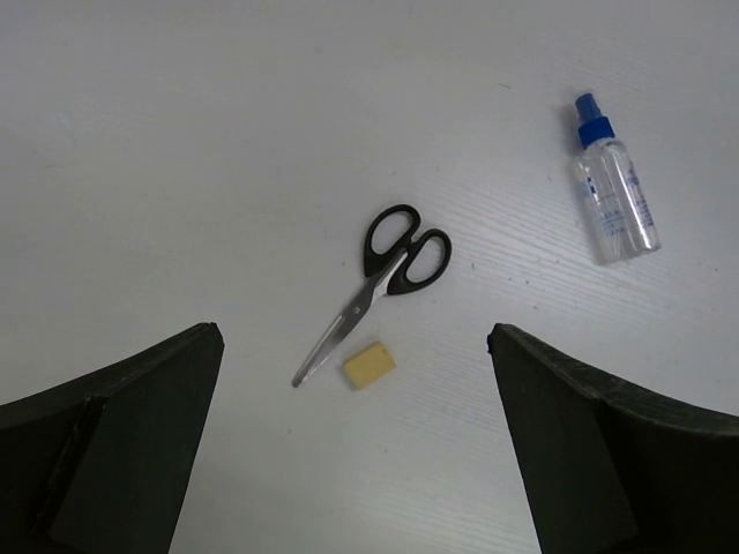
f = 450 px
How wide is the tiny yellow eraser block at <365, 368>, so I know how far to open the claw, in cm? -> The real width of the tiny yellow eraser block at <365, 368> is roughly 2.2 centimeters.
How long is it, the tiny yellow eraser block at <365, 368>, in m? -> The actual length of the tiny yellow eraser block at <365, 368> is close to 0.032 meters.
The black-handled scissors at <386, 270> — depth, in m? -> In camera coordinates, the black-handled scissors at <386, 270> has a depth of 0.335 meters.
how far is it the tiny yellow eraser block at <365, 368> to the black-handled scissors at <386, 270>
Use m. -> From the tiny yellow eraser block at <365, 368> to the black-handled scissors at <386, 270> it is 0.073 meters.
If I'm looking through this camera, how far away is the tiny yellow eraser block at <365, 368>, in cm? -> From the lens, the tiny yellow eraser block at <365, 368> is about 32.2 centimeters away.
